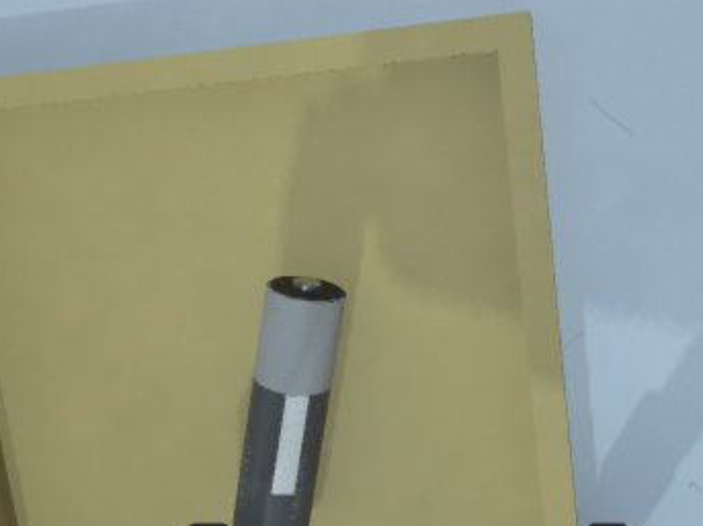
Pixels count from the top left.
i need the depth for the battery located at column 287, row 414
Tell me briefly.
The camera sees the battery located at column 287, row 414 at a depth of 6.1 in.
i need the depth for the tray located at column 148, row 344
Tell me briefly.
The camera sees the tray located at column 148, row 344 at a depth of 6.9 in.
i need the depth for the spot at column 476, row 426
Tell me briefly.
The camera sees the spot at column 476, row 426 at a depth of 6.4 in.
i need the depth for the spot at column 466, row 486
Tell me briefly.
The camera sees the spot at column 466, row 486 at a depth of 6.6 in.
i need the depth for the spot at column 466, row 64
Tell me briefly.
The camera sees the spot at column 466, row 64 at a depth of 5.8 in.
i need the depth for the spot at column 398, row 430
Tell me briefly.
The camera sees the spot at column 398, row 430 at a depth of 6.6 in.
